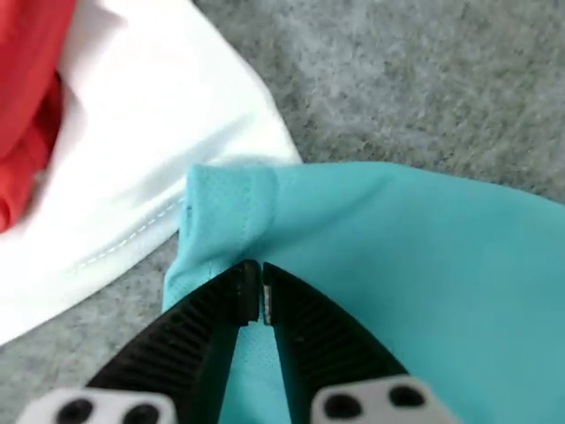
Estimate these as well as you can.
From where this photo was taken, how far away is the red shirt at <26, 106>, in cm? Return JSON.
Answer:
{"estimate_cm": 9.6}
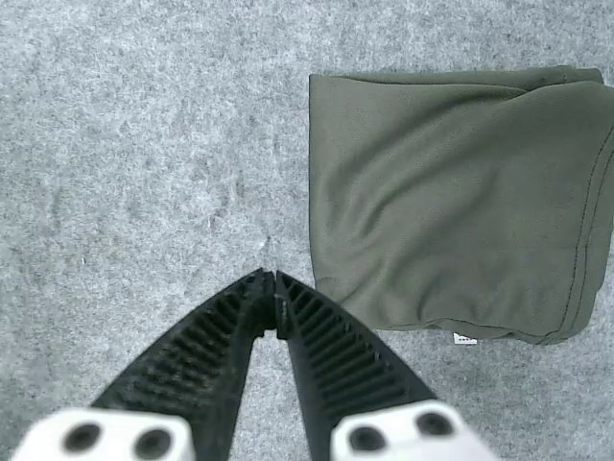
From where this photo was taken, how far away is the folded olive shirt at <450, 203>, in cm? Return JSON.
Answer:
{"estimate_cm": 24.8}
